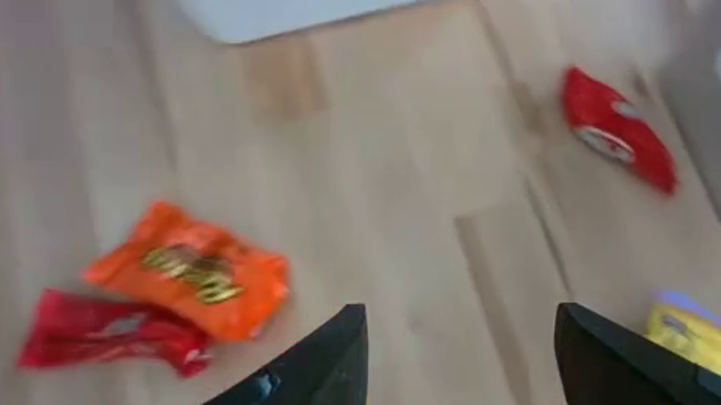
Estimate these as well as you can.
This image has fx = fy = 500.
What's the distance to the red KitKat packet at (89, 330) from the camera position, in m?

0.229

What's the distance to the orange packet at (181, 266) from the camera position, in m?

0.231

